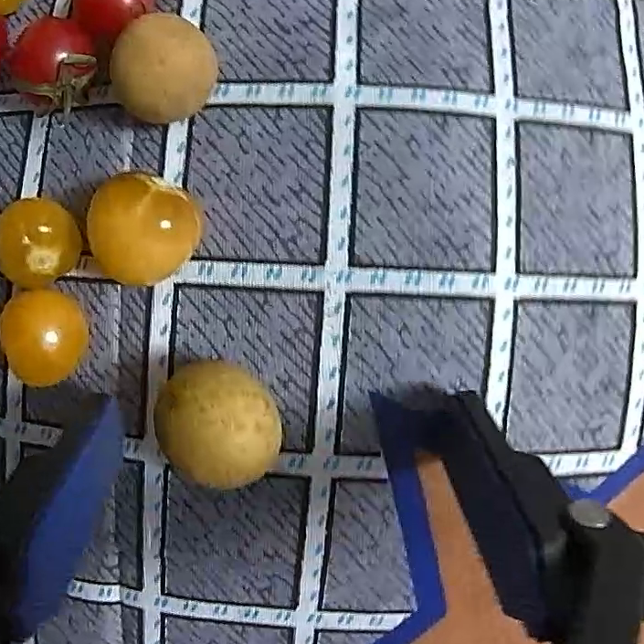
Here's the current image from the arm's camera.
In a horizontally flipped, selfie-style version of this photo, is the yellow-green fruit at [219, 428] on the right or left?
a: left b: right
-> b
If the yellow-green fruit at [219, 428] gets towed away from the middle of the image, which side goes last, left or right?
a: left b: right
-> b
